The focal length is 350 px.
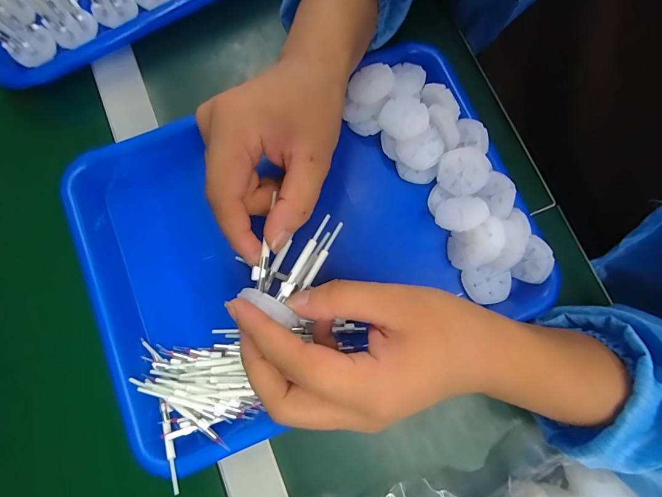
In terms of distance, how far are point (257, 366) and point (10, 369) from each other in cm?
71.8

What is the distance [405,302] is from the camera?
189 millimetres

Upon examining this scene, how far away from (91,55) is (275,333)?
307 mm

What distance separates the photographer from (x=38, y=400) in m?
0.643

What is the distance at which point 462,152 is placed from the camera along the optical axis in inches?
10.54

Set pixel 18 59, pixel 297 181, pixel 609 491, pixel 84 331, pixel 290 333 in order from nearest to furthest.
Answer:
pixel 290 333 < pixel 297 181 < pixel 609 491 < pixel 18 59 < pixel 84 331

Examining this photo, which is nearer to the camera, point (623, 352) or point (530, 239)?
point (623, 352)

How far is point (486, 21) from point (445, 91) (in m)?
0.100

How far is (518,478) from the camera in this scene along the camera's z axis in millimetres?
251

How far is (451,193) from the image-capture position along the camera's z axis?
28.6cm

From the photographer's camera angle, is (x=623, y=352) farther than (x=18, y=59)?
No

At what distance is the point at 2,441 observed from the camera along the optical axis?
0.590 metres

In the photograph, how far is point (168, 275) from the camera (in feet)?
0.950

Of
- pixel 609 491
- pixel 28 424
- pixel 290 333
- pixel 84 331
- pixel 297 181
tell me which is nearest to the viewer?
pixel 290 333

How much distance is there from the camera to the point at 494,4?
0.293 metres

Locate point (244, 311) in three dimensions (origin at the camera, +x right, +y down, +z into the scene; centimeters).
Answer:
(-4.5, 3.3, 18.2)

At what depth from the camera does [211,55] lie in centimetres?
33.4

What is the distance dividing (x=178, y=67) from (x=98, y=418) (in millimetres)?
703

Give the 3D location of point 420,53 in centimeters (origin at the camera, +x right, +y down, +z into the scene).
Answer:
(7.7, -16.7, 29.8)

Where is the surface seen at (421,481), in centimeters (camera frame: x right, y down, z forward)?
(6.7, 17.2, 25.6)

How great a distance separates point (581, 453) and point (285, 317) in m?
0.195

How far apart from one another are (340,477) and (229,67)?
36.8cm

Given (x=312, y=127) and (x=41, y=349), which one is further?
(x=41, y=349)
